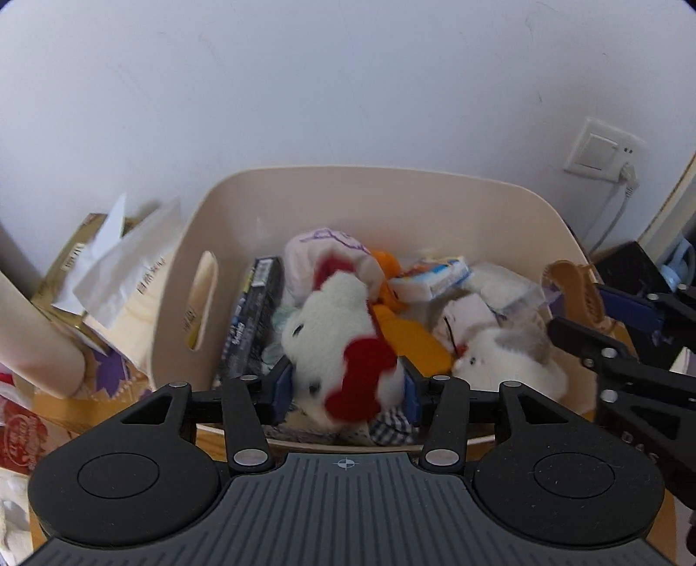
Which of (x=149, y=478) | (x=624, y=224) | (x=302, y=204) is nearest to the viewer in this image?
(x=149, y=478)

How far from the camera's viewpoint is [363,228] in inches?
11.86

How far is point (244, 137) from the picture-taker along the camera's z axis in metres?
0.299

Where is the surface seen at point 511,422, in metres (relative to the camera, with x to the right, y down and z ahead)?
(0.041, 0.034, 0.072)

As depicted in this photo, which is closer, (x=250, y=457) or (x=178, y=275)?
(x=250, y=457)

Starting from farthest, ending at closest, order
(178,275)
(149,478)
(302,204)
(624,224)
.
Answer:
1. (624,224)
2. (302,204)
3. (178,275)
4. (149,478)

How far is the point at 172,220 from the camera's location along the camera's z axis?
9.33 inches

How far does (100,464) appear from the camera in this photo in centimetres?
4.6

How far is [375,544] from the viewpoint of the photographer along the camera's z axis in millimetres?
39

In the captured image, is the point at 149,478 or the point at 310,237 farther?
the point at 310,237

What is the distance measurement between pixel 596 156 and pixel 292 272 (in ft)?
1.540

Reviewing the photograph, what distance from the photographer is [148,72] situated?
0.181 m

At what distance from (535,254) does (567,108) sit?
22.3 centimetres

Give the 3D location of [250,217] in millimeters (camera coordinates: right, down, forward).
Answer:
(-90, -65, 274)

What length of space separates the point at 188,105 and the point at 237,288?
0.605ft

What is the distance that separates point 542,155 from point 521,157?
1.43 inches

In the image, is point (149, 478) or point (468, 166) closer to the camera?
point (149, 478)

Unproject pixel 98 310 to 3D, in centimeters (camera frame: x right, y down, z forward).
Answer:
(-20.6, 1.6, 20.2)

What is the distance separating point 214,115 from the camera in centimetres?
26.0

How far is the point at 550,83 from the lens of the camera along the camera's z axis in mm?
264

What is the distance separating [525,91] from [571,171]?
17.5 cm

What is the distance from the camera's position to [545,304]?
0.767ft

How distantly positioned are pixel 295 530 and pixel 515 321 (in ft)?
0.816
